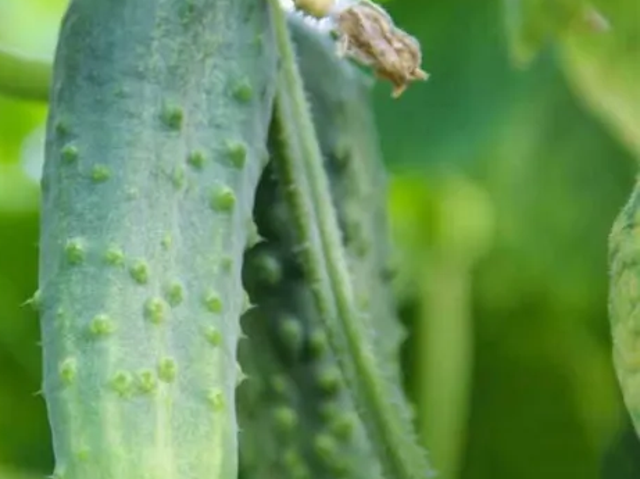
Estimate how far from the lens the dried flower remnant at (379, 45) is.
~37 centimetres.
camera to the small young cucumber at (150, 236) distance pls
~35 centimetres.
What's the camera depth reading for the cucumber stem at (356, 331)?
~38 centimetres.
